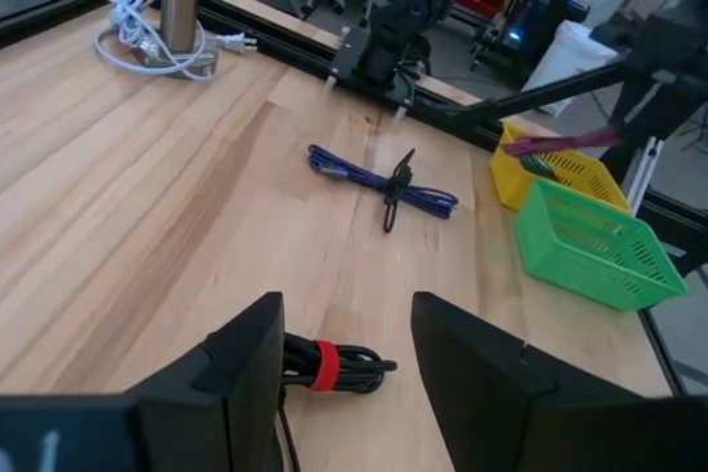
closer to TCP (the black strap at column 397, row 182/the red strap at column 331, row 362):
red strap
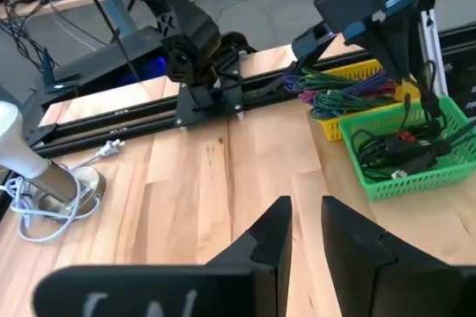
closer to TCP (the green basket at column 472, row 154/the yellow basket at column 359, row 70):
green basket
